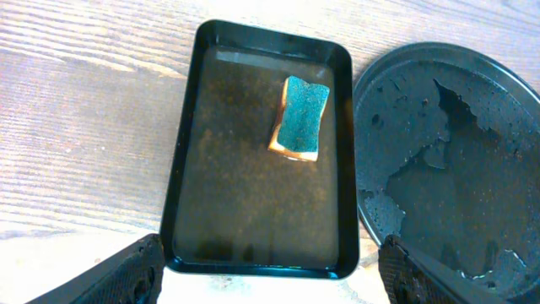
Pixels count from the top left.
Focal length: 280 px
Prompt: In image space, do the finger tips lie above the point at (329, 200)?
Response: No.

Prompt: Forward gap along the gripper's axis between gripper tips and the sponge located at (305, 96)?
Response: Approx. 24.4 cm.

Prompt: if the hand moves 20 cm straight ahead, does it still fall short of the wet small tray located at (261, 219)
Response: No.

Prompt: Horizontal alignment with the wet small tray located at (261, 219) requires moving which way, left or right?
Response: Left.

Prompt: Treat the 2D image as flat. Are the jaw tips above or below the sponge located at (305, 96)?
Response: Below.

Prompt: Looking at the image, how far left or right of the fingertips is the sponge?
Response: Right: 3.8 cm.

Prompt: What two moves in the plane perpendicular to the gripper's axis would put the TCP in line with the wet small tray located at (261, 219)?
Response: Left: 1.0 cm, down: 12.0 cm.

